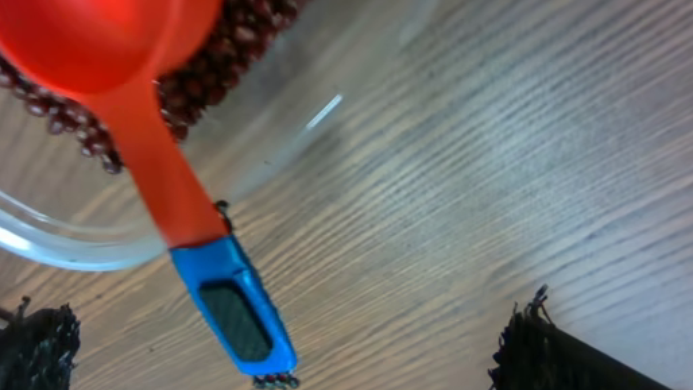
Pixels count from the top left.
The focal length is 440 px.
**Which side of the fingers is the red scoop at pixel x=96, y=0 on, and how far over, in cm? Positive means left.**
4.9

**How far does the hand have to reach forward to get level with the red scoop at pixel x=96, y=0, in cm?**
4.4

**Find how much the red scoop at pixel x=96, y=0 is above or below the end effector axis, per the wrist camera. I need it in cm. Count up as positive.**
6.5

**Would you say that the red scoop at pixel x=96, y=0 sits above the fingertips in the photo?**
yes

